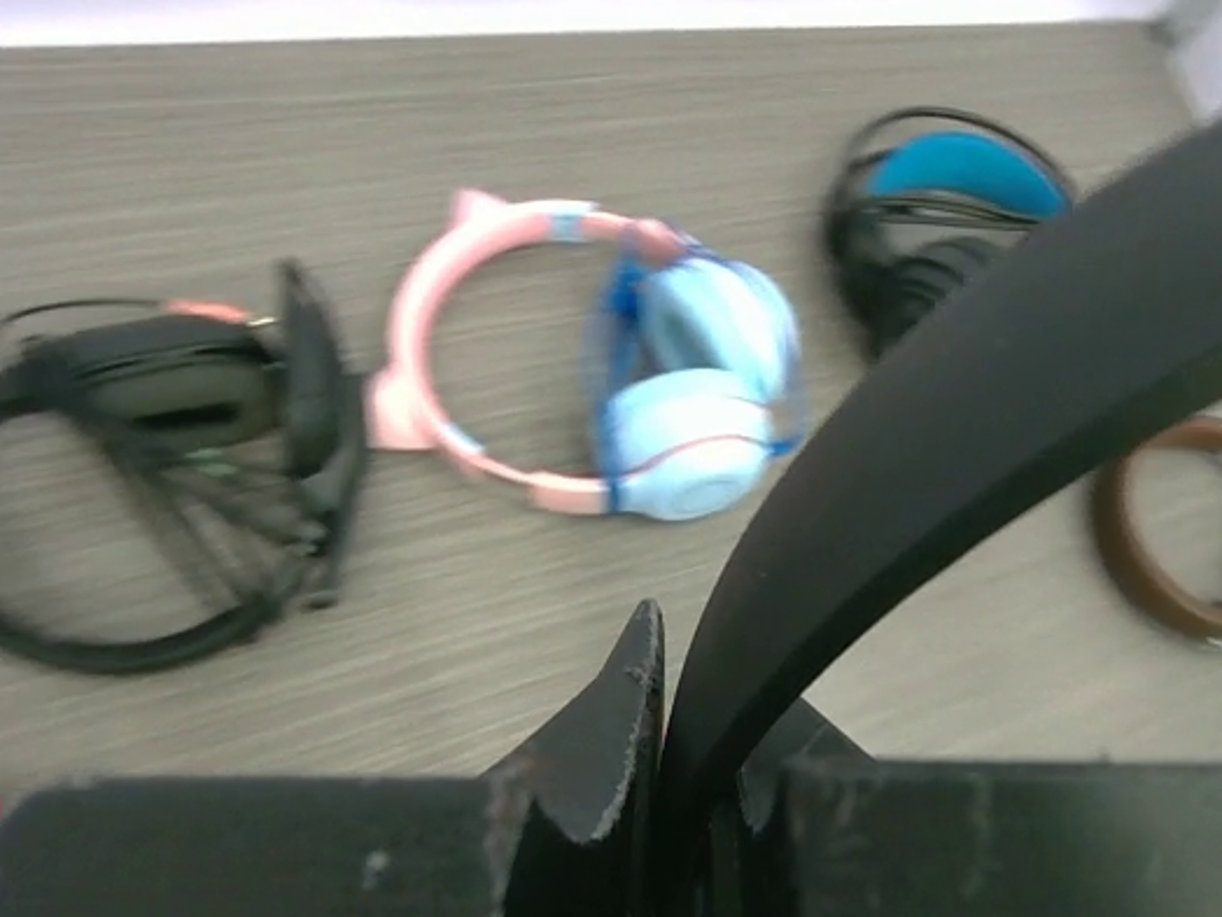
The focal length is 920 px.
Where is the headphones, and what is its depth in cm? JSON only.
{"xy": [682, 435], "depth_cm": 43.2}
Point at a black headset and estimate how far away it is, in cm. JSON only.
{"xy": [190, 381], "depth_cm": 38.2}
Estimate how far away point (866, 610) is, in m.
0.068
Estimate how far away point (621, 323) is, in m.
0.518
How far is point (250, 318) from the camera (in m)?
0.466
